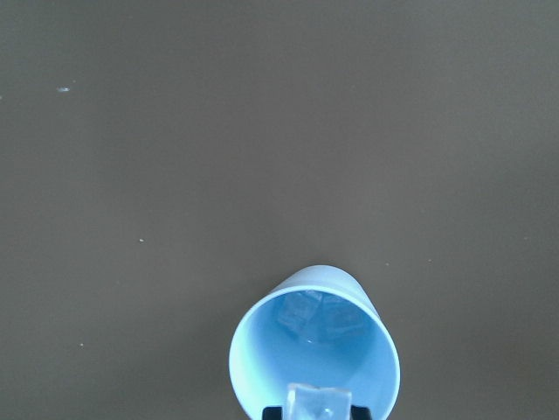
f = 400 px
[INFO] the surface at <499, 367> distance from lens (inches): 9.6
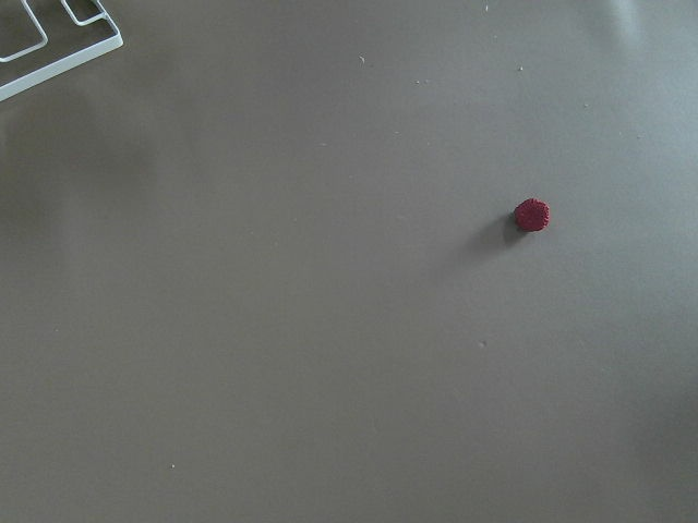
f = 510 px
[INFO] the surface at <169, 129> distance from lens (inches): 17.8
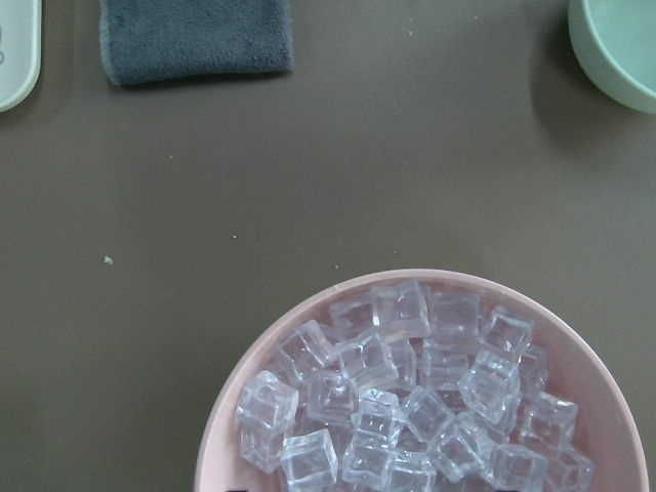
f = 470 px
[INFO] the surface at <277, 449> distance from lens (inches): 9.6
